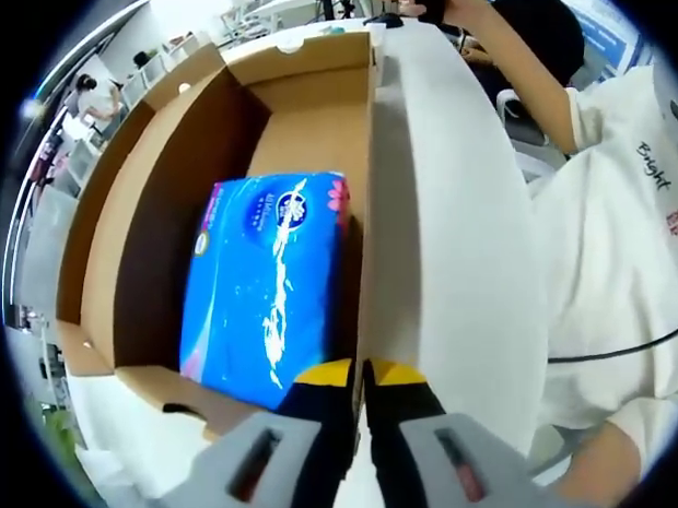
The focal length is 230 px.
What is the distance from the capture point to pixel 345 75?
18.6cm

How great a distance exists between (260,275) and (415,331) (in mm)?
110

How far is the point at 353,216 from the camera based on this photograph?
176 mm

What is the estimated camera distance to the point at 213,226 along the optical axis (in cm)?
12.6

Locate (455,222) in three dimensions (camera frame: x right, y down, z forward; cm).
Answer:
(9.5, -2.7, 17.1)

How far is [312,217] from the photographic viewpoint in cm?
11.7

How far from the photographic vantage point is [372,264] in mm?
171

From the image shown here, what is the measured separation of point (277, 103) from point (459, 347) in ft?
1.008

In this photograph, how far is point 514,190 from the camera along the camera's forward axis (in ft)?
0.568

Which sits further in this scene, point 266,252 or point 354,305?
point 354,305

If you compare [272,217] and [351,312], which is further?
[351,312]

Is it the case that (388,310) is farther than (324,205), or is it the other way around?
(388,310)

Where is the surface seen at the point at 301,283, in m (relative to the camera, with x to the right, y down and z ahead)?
(-0.018, 0.014, 0.108)

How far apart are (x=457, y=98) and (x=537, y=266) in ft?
0.764

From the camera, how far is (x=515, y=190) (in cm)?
17.3

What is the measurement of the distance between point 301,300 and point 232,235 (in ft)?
0.182

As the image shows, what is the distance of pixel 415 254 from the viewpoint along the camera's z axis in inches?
6.62

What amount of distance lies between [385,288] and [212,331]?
0.118m

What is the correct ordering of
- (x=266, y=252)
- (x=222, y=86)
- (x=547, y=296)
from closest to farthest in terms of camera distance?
(x=266, y=252) → (x=547, y=296) → (x=222, y=86)

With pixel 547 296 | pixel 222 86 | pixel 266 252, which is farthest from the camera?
pixel 222 86

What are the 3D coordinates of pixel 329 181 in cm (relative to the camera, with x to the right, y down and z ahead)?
(-0.5, -4.0, 12.4)

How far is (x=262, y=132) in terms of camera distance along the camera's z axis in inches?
9.21

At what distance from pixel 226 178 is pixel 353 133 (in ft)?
0.444
